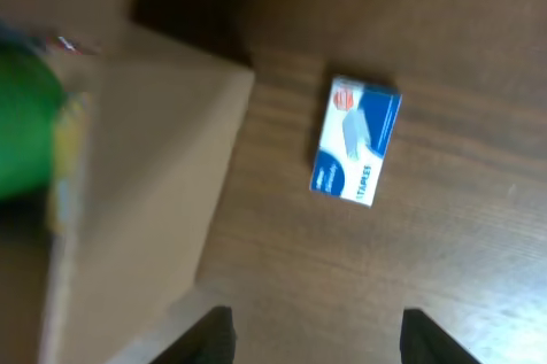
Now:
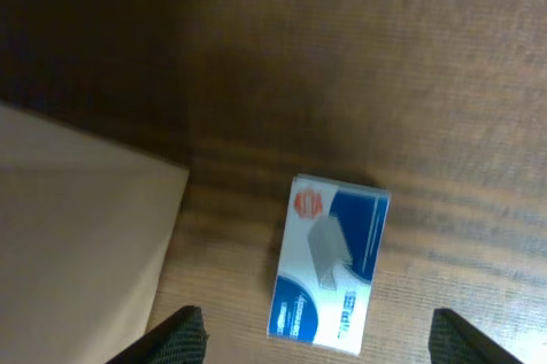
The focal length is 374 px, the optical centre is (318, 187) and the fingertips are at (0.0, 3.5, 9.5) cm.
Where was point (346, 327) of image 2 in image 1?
[363, 188]
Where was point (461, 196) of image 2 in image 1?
[455, 101]
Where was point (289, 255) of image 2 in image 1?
[327, 136]
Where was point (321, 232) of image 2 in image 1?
[351, 121]
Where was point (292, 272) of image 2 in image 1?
[329, 147]
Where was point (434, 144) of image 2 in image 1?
[439, 60]
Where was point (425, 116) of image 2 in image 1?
[434, 40]
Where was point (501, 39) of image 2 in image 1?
out of view
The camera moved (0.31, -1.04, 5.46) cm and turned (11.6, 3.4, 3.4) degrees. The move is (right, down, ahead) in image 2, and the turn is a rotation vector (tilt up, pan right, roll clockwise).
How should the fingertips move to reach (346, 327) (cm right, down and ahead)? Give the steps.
Same point in image 1: (363, 188)
Lens distortion: small
With the camera's turn undone = (363, 188) rotated by (-11.6, -3.4, -3.4) degrees = (344, 262)
Disparity in y = 262 - 327 = -65 px
Pixels from centre = 262 - 187 = 75 px
Depth = (focal length × move down - pixels from centre × move ahead) / disparity = (374 × (-1.04) - 75 × 5.46) / (-65) = (-388.96 - 409.5) / (-65) = -798.46 / (-65) = 12.3 cm
Right of the camera = (x - centre x) × depth / focal length = (346 - 318) × 12.3 / 374 = 0.9 cm
Down from the camera = (y - centre y) × depth / focal length = (327 - 187) × 12.3 / 374 = 4.6 cm
From the fingertips = (right, down, depth) - fingertips = (0.9, 4.6, 12.3) - (0.0, 3.5, 9.5) = (0.9, 1.1, 2.8) cm
If I closed now, would that point be between the fingertips? no
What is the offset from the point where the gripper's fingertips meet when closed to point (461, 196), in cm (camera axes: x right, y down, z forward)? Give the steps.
Same point in image 1: (455, 101)
Lens distortion: small
With the camera's turn undone = (455, 101) rotated by (-11.6, -3.4, -3.4) degrees = (424, 172)
Disparity in x = 424 - 461 = -37 px
Pixels from centre = 424 - 318 = 106 px
Depth = (focal length × move right - pixels from centre × move ahead) / disparity = (374 × 0.31 - 106 × 5.46) / (-37) = (115.94 - 578.76) / (-37) = -462.82 / (-37) = 12.5 cm
Right of the camera = (x - centre x) × depth / focal length = (461 - 318) × 12.5 / 374 = 4.8 cm
Down from the camera = (y - centre y) × depth / focal length = (196 - 187) × 12.5 / 374 = 0.3 cm
From the fingertips = (right, down, depth) - fingertips = (4.8, 0.3, 12.5) - (0.0, 3.5, 9.5) = (4.8, -3.2, 3.0) cm
If I closed now, would that point be between the fingertips? no
